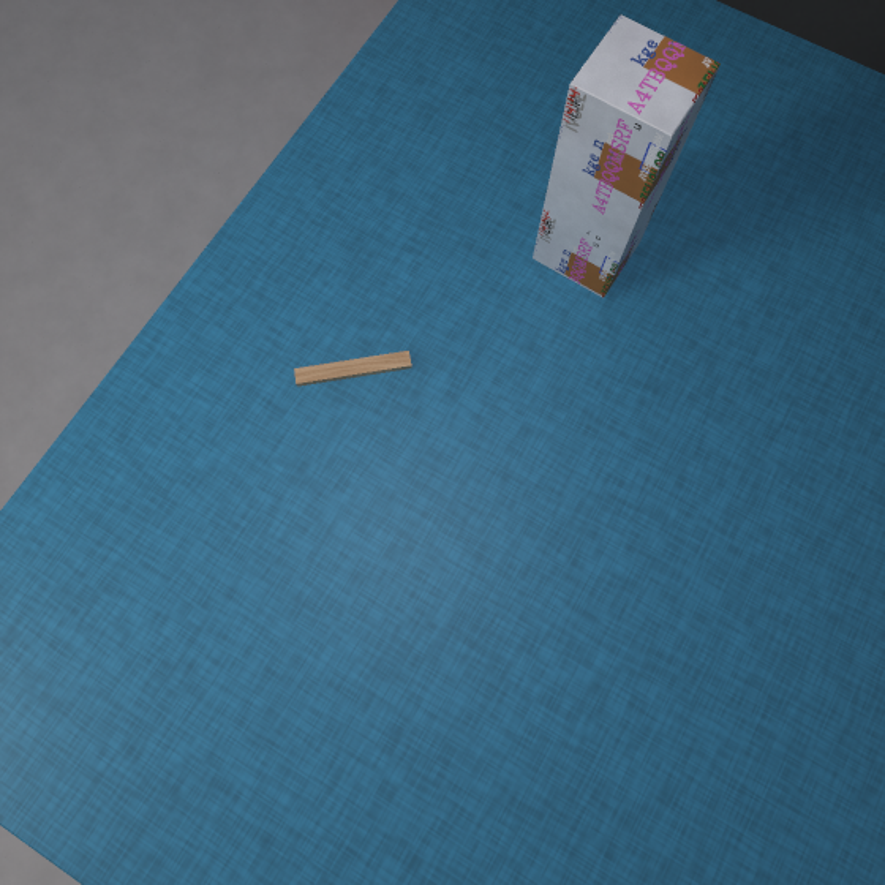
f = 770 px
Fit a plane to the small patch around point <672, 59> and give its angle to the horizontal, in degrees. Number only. 0
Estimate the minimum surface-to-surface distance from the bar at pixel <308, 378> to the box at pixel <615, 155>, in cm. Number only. 14.6
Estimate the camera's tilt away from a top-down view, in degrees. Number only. 17
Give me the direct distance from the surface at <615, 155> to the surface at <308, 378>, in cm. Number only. 30.4
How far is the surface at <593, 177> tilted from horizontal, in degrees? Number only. 90
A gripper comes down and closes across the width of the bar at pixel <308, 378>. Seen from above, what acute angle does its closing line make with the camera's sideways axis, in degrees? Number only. 80
